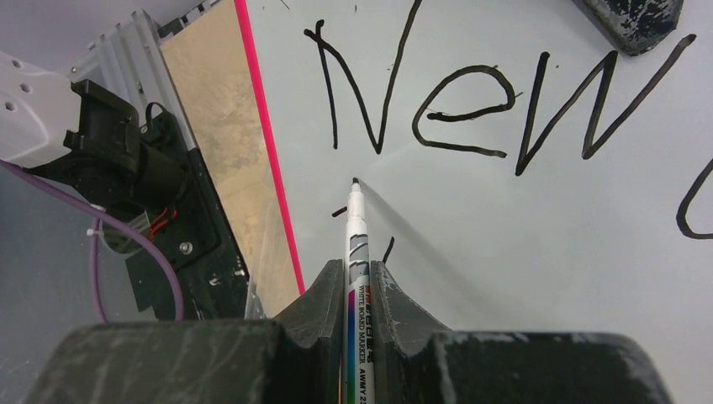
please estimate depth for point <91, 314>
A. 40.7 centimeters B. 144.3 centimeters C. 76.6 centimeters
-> A. 40.7 centimeters
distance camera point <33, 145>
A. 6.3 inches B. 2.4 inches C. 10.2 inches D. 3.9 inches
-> C. 10.2 inches
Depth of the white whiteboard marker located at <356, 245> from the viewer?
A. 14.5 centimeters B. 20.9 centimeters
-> A. 14.5 centimeters
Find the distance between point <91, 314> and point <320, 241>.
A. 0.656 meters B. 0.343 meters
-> B. 0.343 meters
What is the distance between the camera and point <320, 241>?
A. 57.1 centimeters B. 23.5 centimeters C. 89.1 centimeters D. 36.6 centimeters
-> B. 23.5 centimeters
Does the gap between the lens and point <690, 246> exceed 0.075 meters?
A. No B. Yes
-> B. Yes
